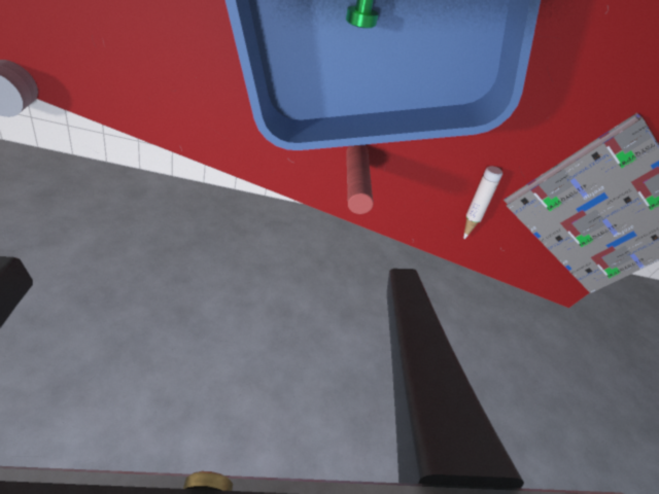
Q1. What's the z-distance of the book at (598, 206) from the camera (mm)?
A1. 427 mm.

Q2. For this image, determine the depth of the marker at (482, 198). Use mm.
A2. 417 mm.

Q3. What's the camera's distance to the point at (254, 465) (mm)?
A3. 552 mm.

